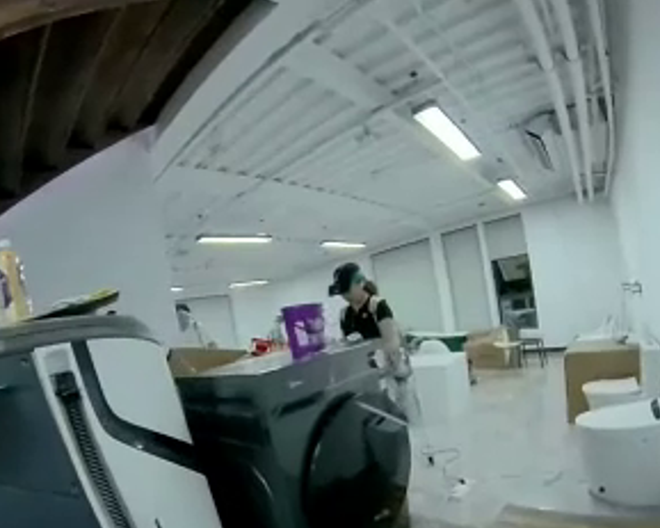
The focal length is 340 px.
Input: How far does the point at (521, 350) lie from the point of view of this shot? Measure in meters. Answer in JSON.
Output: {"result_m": 4.774}
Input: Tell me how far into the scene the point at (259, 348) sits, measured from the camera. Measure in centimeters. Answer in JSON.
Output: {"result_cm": 155.5}
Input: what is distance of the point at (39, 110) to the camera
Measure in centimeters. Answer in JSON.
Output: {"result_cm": 126.3}
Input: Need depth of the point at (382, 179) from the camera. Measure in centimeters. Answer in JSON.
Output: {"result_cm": 443.4}
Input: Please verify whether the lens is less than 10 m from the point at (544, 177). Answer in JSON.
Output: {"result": true}
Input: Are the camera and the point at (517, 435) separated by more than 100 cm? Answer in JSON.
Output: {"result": true}
